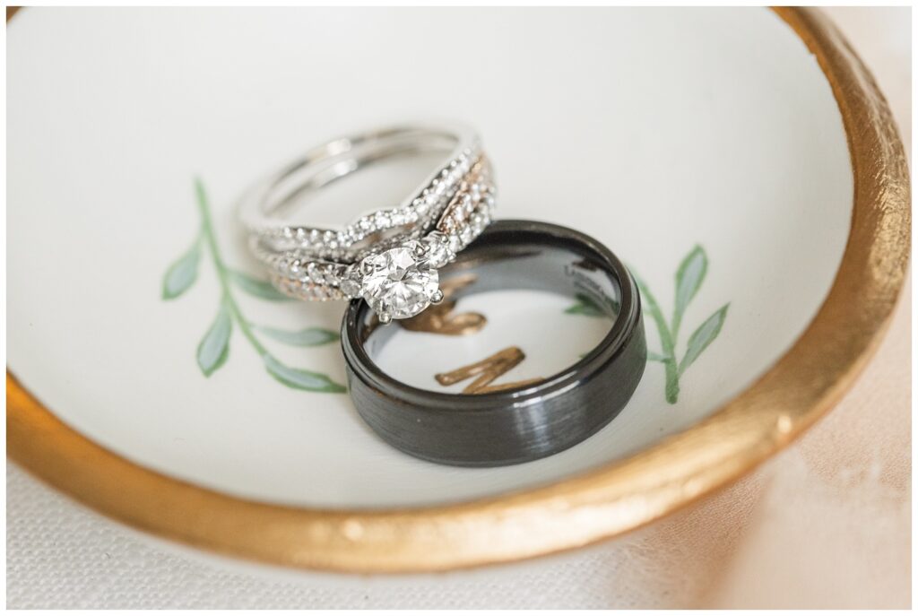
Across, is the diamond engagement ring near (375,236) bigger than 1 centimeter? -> yes
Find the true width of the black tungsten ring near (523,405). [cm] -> 2.2
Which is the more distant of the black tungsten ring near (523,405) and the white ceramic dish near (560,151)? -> white ceramic dish
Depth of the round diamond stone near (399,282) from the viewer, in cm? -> 11.5
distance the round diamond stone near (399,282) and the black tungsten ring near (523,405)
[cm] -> 1.7
